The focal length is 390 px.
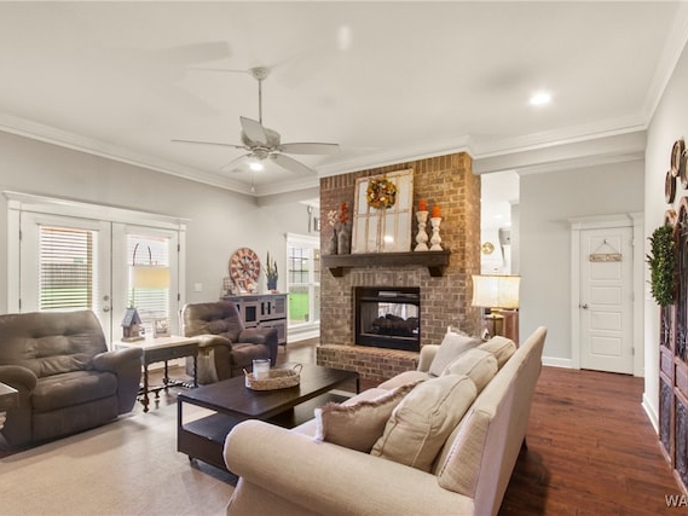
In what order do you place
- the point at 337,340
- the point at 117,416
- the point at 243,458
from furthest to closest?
the point at 337,340 → the point at 117,416 → the point at 243,458

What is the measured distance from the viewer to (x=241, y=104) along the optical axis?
3528 mm

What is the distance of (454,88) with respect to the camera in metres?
3.27

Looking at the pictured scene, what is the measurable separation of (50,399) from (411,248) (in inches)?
145

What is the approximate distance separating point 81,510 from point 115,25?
2823mm

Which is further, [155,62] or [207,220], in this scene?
[207,220]

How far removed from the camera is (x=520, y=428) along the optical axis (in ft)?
7.42

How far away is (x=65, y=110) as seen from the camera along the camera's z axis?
3.62 m

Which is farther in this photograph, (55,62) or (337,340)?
(337,340)

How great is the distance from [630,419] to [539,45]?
3204 mm

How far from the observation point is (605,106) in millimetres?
3612

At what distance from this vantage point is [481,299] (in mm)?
3337

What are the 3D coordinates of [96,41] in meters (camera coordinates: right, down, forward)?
(-1.65, -1.44, 2.58)

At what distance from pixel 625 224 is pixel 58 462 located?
630 centimetres

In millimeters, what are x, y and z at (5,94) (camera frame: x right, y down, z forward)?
(-2905, -1400, 3311)

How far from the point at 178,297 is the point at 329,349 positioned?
224 cm

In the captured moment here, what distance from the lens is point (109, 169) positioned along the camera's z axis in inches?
184

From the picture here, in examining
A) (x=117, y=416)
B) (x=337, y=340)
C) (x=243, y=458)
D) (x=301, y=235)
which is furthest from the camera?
(x=301, y=235)

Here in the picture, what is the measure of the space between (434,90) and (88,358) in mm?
3779

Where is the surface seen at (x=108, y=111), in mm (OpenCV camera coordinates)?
(-2224, -1378, 3661)

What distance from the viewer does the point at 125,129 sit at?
13.5ft

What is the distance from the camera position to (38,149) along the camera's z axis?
4.03m

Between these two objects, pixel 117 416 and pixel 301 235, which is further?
pixel 301 235
